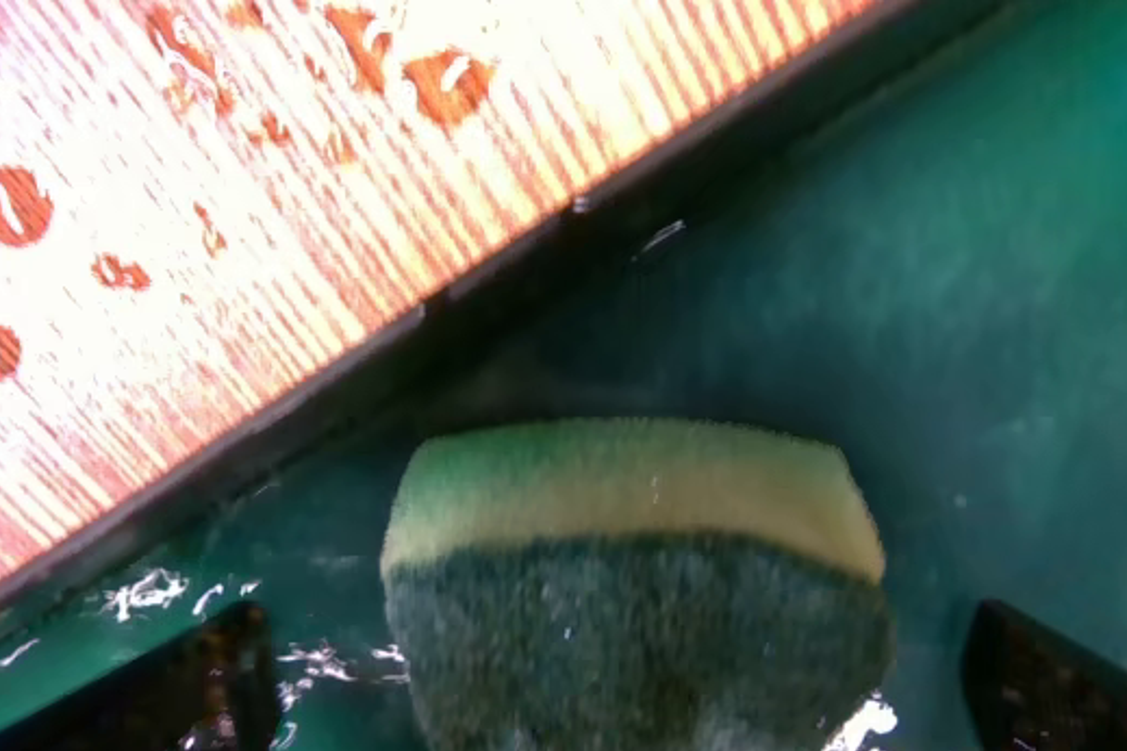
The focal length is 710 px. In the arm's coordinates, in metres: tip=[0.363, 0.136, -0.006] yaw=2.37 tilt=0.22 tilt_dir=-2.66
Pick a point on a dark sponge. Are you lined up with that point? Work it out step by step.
Dark sponge: at (641, 658)
Spot straight below the gripper: (613, 642)
Error right in the picture ≈ 0.002 m
Error up in the picture ≈ 0.011 m, after correcting for the viewing angle (in raw pixels, the point is below the landing spot)
Picture right, in the arm's axes = (cos(yaw), sin(yaw)) = (cos(2.37), sin(2.37)) = (-0.717, 0.697)
Picture up, in the arm's axes = (-sin(yaw), cos(yaw)) = (-0.697, -0.717)
Move = error right × picture right + error up × picture up = 0.002 × (-0.717, 0.697) + 0.011 × (-0.697, -0.717) = (-0.009, -0.006) m
Target = tip + move = (0.363, 0.136) + (-0.009, -0.006) = (0.354, 0.130) m
Length of the move = √((-0.009)² + (-0.006)²) = 0.011 m
Lined up (within 0.02 m)? 0.011 < 0.02, so yes
